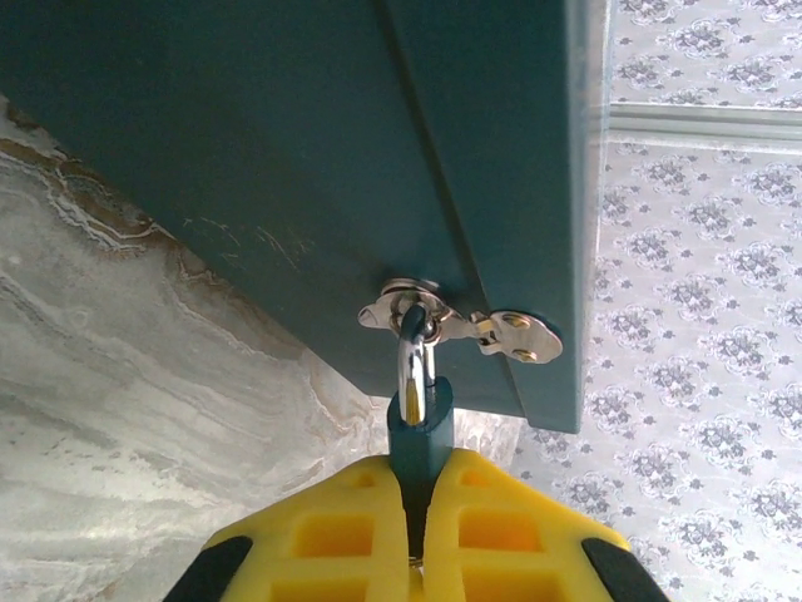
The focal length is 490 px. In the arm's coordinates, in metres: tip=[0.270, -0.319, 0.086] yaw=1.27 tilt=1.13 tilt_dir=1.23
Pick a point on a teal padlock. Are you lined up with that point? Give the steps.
Teal padlock: pixel (420, 427)
Where the gripper would land if lowered straight down: (153, 388)
Gap right in the image ≈ -0.005 m, after correcting for the viewing angle (in raw pixels, the point is right of the landing spot)
Gap up in the image ≈ 0.019 m, after correcting for the viewing angle (in raw pixels, the point is below the landing spot)
Image right, in the arm's axes = (cos(yaw), sin(yaw)) = (cos(1.27), sin(1.27)) = (0.296, 0.955)
Image up, in the arm's axes = (-sin(yaw), cos(yaw)) = (-0.955, 0.296)
Move = gap right × image right + gap up × image up = -0.005 × (0.296, 0.955) + 0.019 × (-0.955, 0.296) = (-0.020, 0.001) m
Goal = tip + move = (0.270, -0.319) + (-0.020, 0.001) = (0.250, -0.318) m
Distance to move = √((-0.020)² + 0.001²) = 0.02002 m
Lined up (within 0.02 m)? 0.02002 ≥ 0.02, so no
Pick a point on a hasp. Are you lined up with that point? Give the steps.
Hasp: pixel (458, 320)
Where the gripper would land if lowered straight down: (153, 388)
Gap right in the image ≈ 0.011 m
Gap up in the image ≈ 0.031 m
Image right, in the arm's axes = (cos(yaw), sin(yaw)) = (cos(1.27), sin(1.27)) = (0.296, 0.955)
Image up, in the arm's axes = (-sin(yaw), cos(yaw)) = (-0.955, 0.296)
Move = gap right × image right + gap up × image up = 0.011 × (0.296, 0.955) + 0.031 × (-0.955, 0.296) = (-0.026, 0.020) m
Goal = tip + move = (0.270, -0.319) + (-0.026, 0.020) = (0.244, -0.299) m
Distance to move = √((-0.026)² + 0.020²) = 0.033 m
Lined up (within 0.02 m)? 0.033 ≥ 0.02, so no
